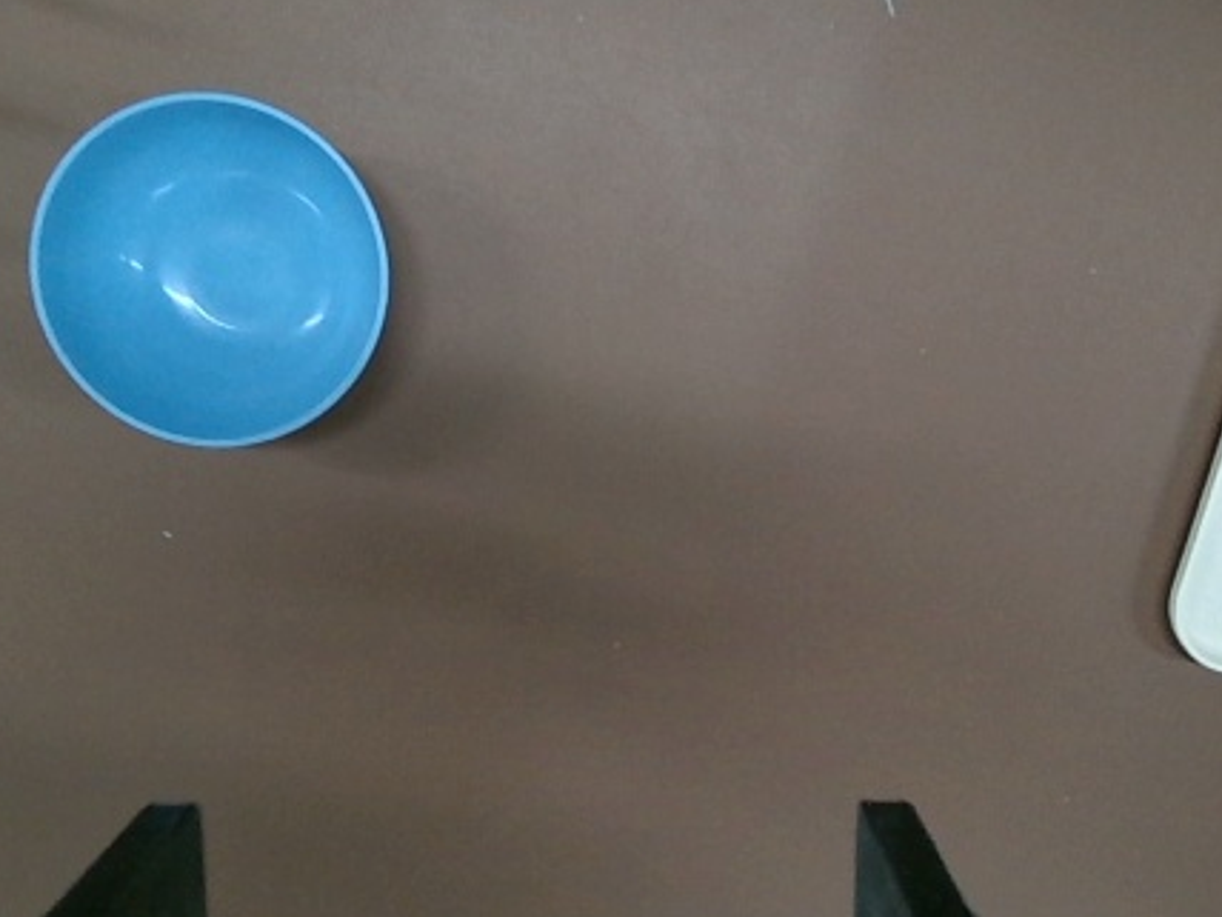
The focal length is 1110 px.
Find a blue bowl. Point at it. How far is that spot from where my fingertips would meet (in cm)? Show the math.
Where the fingertips would meet: at (534, 826), depth ≈ 16.4 cm
Blue bowl: at (209, 267), depth ≈ 46.2 cm
Ahead = object depth − fingertip depth = 46.2 − 16.4 = 29.8 cm
Right of the fingertips ≈ -15.4 cm
Down from the fingertips ≈ -12.1 cm
Straight-line distance = √(ahead² + right² + down²) = √(29.8² + (-15.4)² + (-12.1)²) = 35.7 cm
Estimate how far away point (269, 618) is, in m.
0.50
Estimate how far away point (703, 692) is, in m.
0.52
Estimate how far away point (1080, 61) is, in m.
0.48
